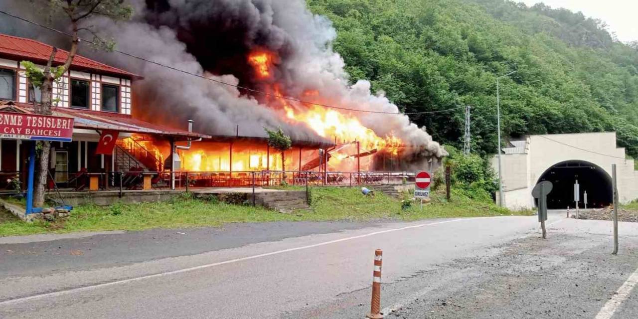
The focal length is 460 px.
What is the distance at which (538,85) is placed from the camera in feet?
225

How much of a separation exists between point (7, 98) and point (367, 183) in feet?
69.0

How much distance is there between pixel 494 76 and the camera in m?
63.7

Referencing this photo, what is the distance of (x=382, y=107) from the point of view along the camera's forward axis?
3966 cm

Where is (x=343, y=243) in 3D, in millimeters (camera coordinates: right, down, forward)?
(632, 2195, 11906)

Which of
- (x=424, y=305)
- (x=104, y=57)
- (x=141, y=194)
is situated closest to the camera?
(x=424, y=305)

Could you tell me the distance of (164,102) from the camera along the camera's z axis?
3092 cm

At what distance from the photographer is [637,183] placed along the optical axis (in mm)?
43000

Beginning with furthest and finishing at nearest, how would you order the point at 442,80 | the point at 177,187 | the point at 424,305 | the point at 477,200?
1. the point at 442,80
2. the point at 477,200
3. the point at 177,187
4. the point at 424,305

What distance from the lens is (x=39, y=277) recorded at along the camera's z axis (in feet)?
24.5

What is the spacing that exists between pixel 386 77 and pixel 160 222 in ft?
123

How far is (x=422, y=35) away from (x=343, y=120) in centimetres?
3536

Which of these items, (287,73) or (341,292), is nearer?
(341,292)

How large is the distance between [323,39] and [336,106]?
822cm

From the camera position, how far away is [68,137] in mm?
14680

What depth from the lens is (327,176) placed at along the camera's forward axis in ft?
102

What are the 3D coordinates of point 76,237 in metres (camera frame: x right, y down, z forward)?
(-6.39, 2.04, 12.01)

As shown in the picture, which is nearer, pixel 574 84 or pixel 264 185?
pixel 264 185

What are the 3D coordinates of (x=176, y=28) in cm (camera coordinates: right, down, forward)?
(-1089, -1005, 3484)

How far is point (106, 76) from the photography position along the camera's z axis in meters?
24.8

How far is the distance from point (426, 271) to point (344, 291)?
2205mm

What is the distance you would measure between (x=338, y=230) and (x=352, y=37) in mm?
39966

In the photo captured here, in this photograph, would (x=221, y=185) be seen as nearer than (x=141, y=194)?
No
